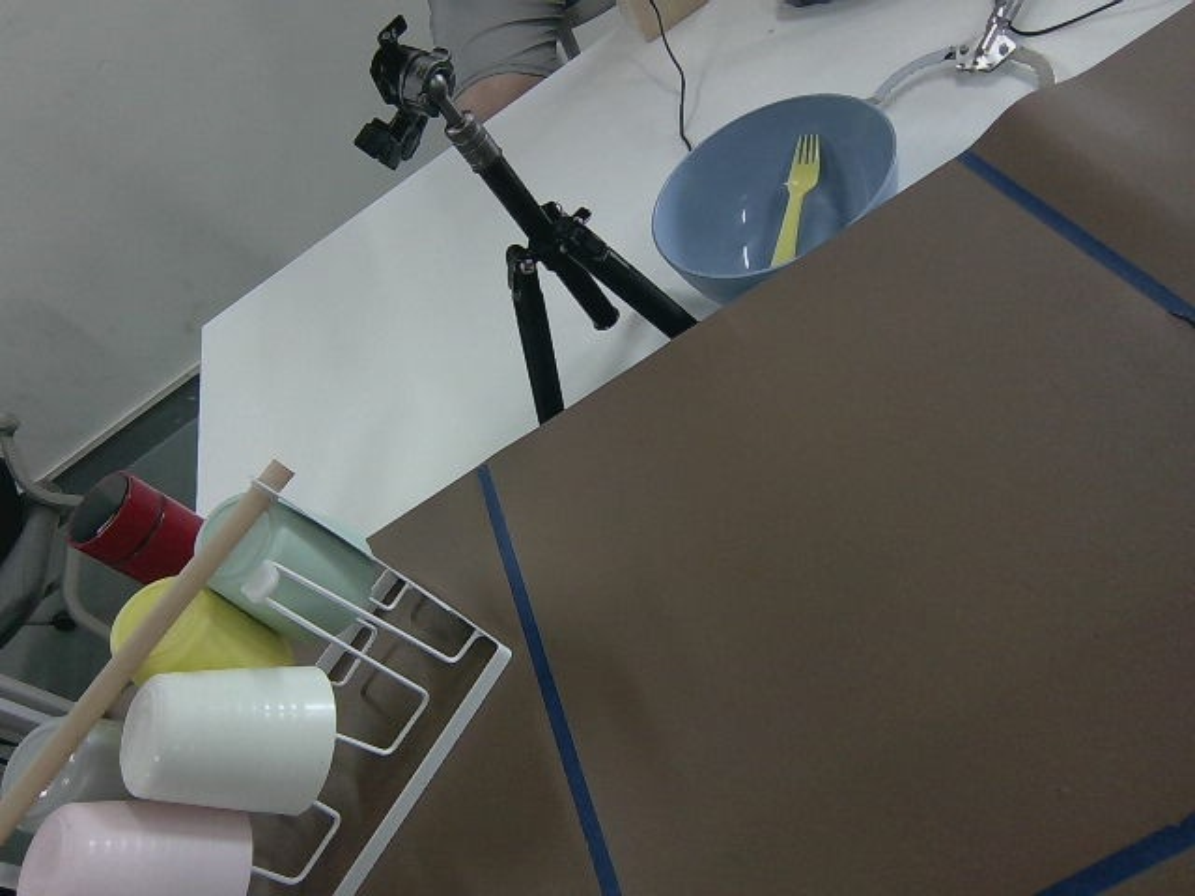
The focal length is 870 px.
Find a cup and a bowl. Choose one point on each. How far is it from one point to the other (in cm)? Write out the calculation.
Cup: at (230, 738), depth ~ 41.7 cm
Bowl: at (719, 206), depth ~ 73.5 cm
Offset in the image plane ~ 44.5 cm
Depth offset = 73.5 - 41.7 = 31.8 cm
Total distance = sqrt(offset in the image plane**2 + depth offset**2) = sqrt(44.5**2 + 31.8**2) = 54.7 cm
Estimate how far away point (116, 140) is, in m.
2.087
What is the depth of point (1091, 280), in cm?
48.4
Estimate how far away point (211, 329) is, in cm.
120.5
